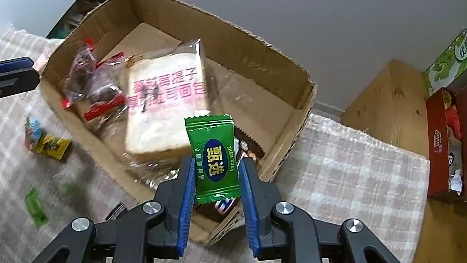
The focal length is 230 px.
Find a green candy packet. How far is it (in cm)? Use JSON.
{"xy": [212, 158], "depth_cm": 11.9}
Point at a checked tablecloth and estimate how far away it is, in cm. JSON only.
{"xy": [346, 168], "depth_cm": 21.3}
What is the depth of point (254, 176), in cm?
10.0
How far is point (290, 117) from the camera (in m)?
0.23
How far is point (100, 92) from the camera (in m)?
0.22
